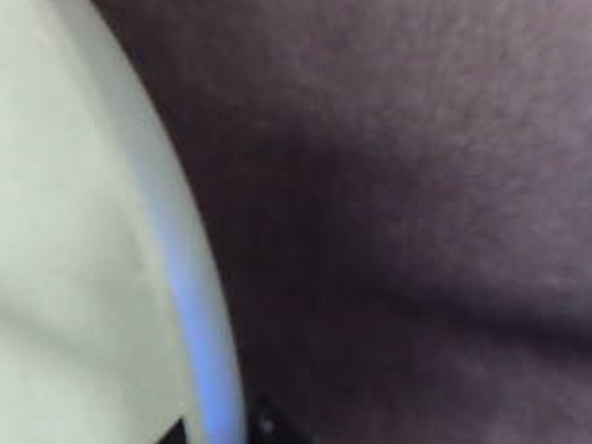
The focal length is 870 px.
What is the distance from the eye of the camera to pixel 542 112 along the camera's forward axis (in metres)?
0.154

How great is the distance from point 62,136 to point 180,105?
3.3 centimetres

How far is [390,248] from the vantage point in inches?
6.51

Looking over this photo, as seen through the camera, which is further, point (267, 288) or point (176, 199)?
point (267, 288)

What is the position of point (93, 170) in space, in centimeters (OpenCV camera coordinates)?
(-3.6, -0.9, 15.3)

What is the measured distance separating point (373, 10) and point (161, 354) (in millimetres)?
73

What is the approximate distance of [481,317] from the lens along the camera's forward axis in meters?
0.161

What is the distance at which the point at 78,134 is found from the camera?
0.499 feet

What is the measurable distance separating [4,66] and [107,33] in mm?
55

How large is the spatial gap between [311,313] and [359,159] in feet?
0.105

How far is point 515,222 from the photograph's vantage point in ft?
0.515

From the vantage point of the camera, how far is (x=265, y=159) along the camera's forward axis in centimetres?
17.4

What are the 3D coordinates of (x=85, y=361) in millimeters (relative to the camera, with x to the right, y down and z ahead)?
(-42, 28, 170)

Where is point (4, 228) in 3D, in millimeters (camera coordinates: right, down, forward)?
(-59, 1, 173)

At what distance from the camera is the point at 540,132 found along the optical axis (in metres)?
0.155

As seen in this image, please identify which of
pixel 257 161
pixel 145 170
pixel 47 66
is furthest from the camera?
pixel 257 161

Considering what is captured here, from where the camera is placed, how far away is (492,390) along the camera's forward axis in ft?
0.530

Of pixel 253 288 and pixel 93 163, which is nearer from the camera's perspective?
pixel 93 163

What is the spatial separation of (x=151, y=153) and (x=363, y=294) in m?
0.075

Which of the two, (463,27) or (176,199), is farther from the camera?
(463,27)

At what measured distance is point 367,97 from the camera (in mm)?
164

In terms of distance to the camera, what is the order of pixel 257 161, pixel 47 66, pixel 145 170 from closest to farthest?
pixel 145 170, pixel 47 66, pixel 257 161

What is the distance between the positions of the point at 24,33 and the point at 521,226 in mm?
93
